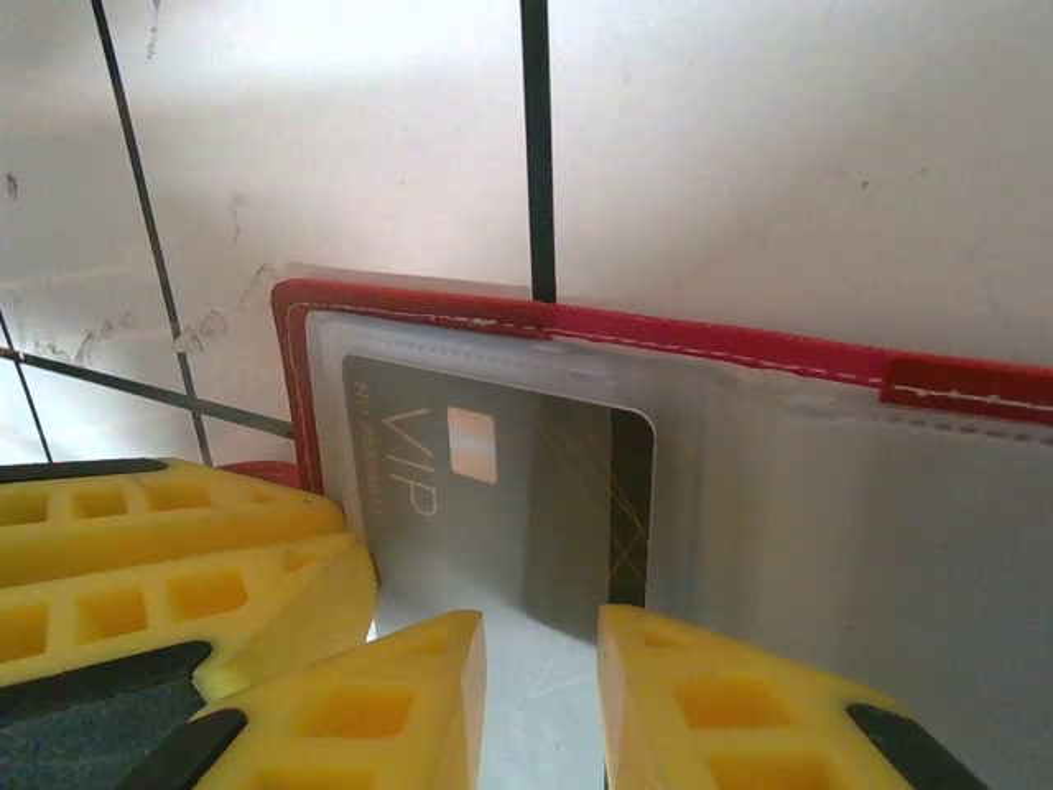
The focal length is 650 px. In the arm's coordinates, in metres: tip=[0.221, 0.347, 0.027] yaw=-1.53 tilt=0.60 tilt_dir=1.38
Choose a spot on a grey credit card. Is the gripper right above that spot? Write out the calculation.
Grey credit card: at (505, 494)
Going straight down, the gripper lands at: (564, 617)
Error right in the image: about -0.010 m
Error up in the image: about 0.018 m
Image right, in the arm's axes = (cos(yaw), sin(yaw)) = (cos(-1.53), sin(-1.53)) = (0.041, -0.999)
Image up, in the arm's axes = (-sin(yaw), cos(yaw)) = (0.999, 0.041)
Move = error right * image right + error up * image up = -0.010 * (0.041, -0.999) + 0.018 * (0.999, 0.041) = (0.018, 0.011) m
Target = tip + move = (0.221, 0.347) + (0.018, 0.011) = (0.239, 0.358) m
Length of the move = sqrt(0.018^2 + 0.011^2) = 0.021 m
Lined up (within 0.02 m)? 0.021 >= 0.02, so no
